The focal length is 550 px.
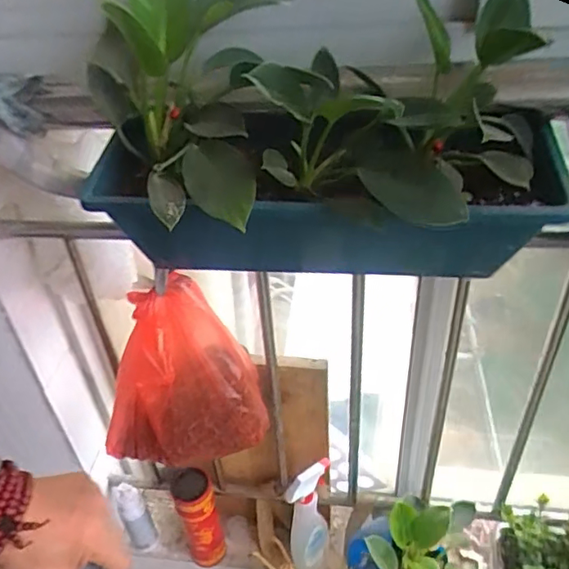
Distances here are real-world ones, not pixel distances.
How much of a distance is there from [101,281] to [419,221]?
57.1 centimetres

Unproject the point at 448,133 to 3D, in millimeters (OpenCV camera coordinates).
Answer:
(159, -147, 550)

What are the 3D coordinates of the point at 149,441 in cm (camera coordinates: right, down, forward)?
(-21.1, 24.5, 84.7)

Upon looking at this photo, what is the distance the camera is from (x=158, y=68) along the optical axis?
468mm

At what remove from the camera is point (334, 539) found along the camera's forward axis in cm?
119.1

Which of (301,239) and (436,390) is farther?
(436,390)

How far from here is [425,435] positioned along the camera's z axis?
1033 millimetres

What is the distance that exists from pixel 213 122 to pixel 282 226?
11.9 cm

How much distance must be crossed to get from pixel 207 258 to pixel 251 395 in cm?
29.1

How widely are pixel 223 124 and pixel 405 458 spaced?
823mm

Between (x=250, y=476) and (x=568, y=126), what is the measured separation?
2.850 ft

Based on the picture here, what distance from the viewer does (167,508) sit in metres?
1.324

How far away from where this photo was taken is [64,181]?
2.218ft

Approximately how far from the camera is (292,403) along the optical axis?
96.0 cm

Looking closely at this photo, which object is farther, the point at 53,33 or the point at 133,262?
the point at 133,262

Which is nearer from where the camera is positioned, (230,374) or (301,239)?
(301,239)

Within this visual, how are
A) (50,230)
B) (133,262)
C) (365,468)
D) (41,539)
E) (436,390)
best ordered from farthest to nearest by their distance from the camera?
(365,468) → (436,390) → (133,262) → (50,230) → (41,539)

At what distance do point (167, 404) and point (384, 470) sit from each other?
0.709 meters

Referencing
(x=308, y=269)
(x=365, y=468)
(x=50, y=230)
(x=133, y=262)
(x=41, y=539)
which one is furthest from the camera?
(x=365, y=468)

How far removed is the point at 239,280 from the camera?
39.81 inches

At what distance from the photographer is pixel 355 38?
64.5 cm

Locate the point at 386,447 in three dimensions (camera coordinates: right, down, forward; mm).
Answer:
(242, 389, 1321)

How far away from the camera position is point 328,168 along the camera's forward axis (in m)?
0.570
